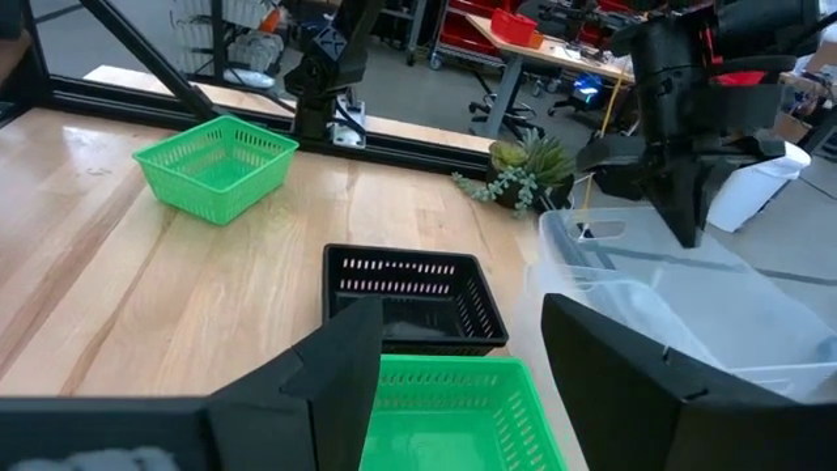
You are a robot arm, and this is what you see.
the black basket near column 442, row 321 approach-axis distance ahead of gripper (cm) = 28
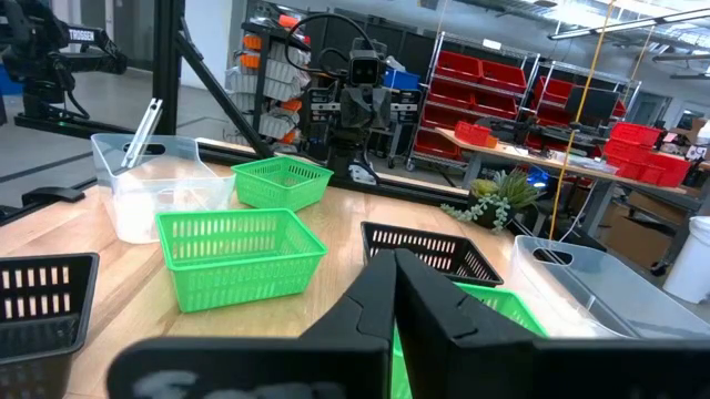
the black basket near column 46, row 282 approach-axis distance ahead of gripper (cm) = 14
